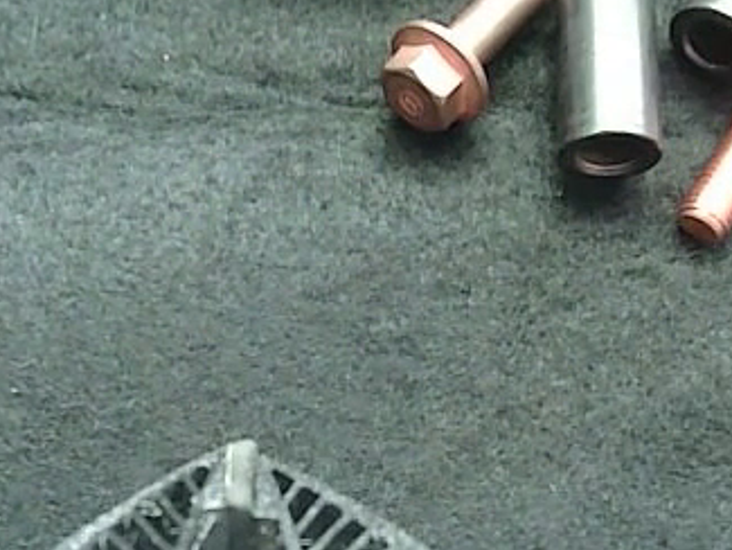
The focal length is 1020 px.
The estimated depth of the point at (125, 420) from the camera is 15.3 centimeters.
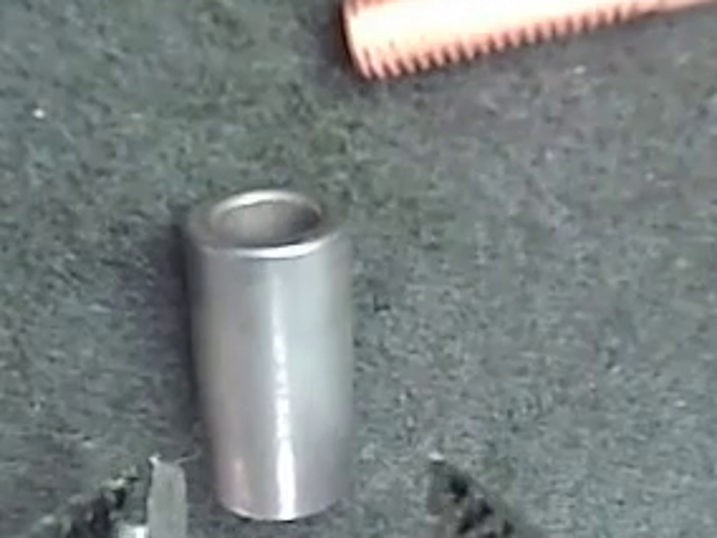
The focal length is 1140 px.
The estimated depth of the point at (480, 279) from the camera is 14.0 centimeters.
